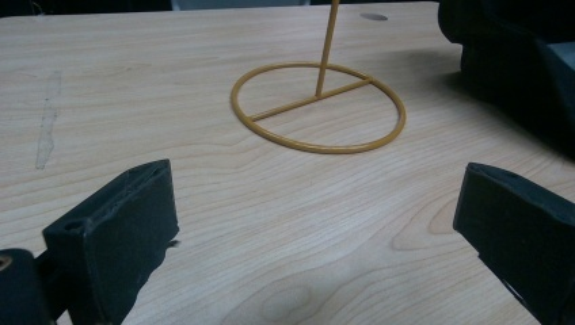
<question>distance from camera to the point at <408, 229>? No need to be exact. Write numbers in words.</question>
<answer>Seventeen centimetres.</answer>
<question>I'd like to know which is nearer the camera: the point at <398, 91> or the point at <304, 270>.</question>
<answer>The point at <304, 270>.</answer>
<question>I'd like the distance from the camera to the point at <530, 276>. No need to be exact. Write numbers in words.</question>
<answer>Seven centimetres.</answer>
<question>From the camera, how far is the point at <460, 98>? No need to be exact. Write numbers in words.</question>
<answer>Thirty-one centimetres.</answer>
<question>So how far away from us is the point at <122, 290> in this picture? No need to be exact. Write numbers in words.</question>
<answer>Six centimetres.</answer>
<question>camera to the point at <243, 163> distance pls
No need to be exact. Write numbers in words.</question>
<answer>Twenty centimetres.</answer>
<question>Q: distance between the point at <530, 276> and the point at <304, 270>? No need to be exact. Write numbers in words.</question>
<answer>Nine centimetres.</answer>
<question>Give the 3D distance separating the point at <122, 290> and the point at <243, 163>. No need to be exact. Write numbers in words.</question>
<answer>Fourteen centimetres.</answer>
